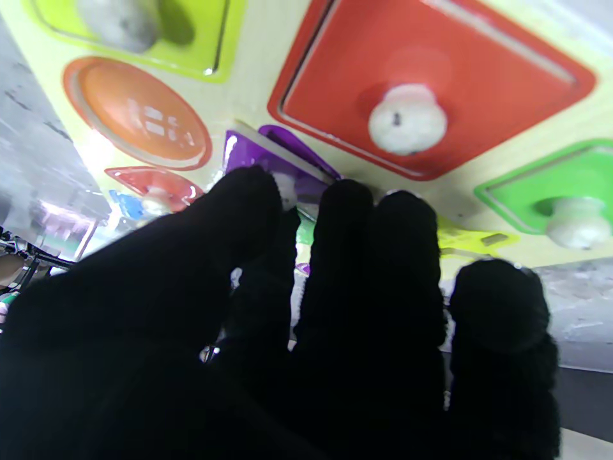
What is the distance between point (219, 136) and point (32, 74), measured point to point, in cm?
6.4
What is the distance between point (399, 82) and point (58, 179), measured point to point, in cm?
21.0
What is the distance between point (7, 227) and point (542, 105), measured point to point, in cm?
59.5
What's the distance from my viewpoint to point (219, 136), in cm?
10.5
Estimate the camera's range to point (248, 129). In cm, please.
9.8
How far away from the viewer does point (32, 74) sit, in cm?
10.5
